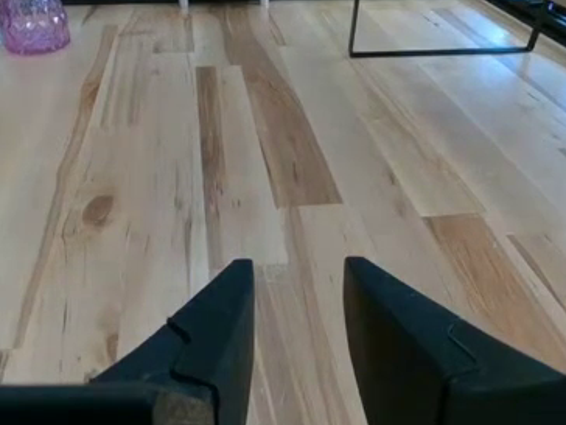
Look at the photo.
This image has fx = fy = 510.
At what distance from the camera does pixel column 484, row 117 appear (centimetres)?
43.1 centimetres

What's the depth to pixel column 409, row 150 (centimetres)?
38.2 centimetres

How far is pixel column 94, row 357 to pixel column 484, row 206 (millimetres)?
248 millimetres

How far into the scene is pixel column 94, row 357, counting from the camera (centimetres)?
22.6 centimetres

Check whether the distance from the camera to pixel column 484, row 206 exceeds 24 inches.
no

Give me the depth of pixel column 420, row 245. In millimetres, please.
298 millimetres

